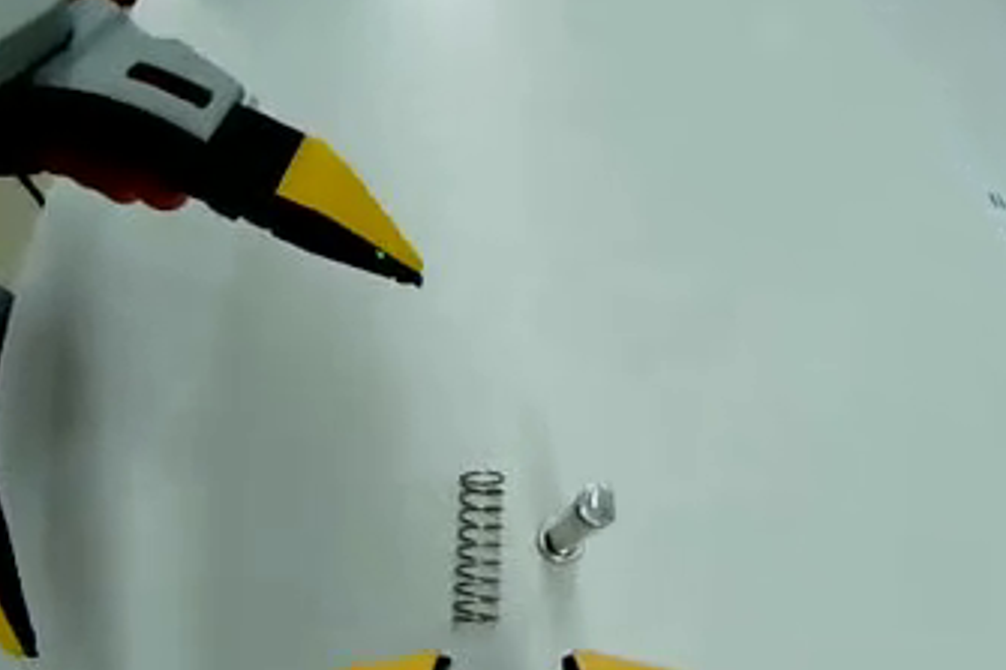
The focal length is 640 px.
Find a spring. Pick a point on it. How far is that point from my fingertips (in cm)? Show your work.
Where the fingertips would meet: pixel (525, 649), depth ≈ 12.5 cm
Spring: pixel (478, 488), depth ≈ 21.9 cm
Ahead = object depth - fingertip depth = 21.9 - 12.5 = 9.4 cm
Right of the fingertips ≈ -1.4 cm
Down from the fingertips ≈ -1.7 cm
Straight-line distance = √(ahead² + right² + down²) = √(9.4² + (-1.4)² + (-1.7)²) = 9.7 cm
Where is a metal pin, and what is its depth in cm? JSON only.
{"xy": [593, 509], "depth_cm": 16.3}
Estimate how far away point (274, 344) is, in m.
0.24
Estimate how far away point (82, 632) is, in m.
0.18
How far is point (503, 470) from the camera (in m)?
0.23
